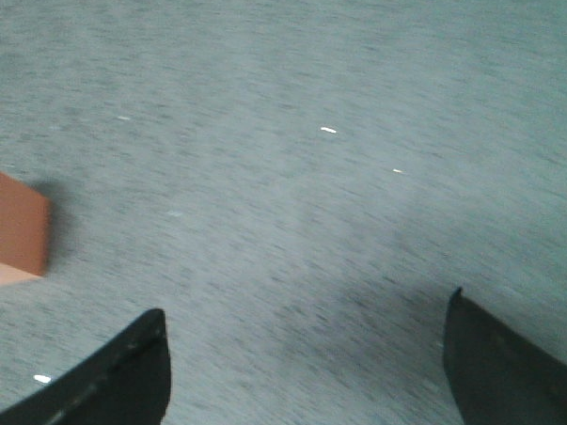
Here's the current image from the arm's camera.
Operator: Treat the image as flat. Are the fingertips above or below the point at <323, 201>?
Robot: below
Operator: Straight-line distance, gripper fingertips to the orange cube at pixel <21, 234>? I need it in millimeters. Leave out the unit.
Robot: 264
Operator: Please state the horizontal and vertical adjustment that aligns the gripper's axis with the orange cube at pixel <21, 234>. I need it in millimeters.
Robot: left 185 / down 51
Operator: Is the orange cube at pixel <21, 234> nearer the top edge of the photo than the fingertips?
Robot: yes
